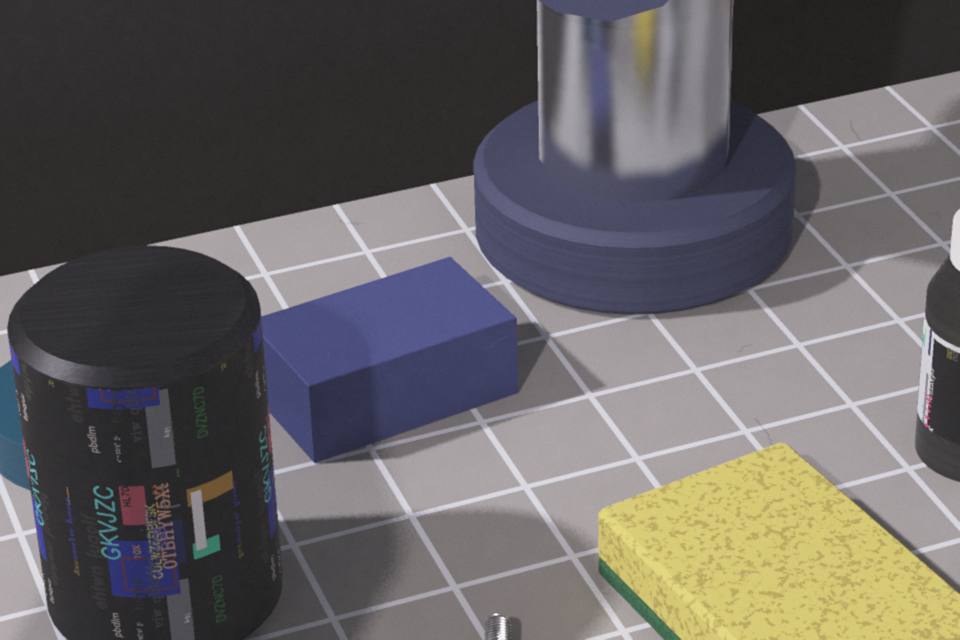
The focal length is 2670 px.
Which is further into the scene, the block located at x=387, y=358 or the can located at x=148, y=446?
The block is the farther one.
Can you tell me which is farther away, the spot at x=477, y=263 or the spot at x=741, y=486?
The spot at x=477, y=263 is more distant.
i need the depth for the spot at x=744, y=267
I'd estimate 38.3 in.
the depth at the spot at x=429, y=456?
The depth is 35.5 in.
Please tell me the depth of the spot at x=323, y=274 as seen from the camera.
Roughly 39.4 in.
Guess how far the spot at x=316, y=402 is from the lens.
Its depth is about 34.9 in.
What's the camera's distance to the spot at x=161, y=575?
Roughly 31.1 in from the viewpoint.
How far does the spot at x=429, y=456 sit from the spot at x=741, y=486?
It's about 4.6 in.
